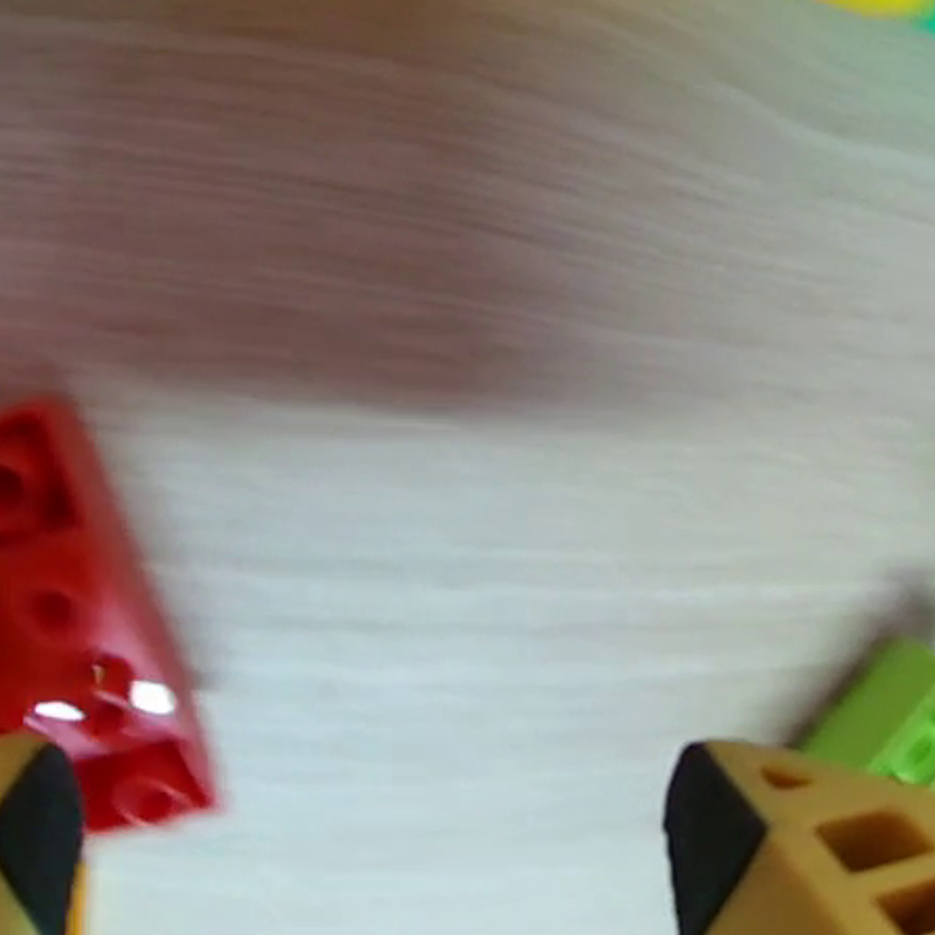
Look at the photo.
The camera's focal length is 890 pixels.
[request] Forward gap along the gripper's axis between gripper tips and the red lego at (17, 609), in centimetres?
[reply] ~1.3 cm
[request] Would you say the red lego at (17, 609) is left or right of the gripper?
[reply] left
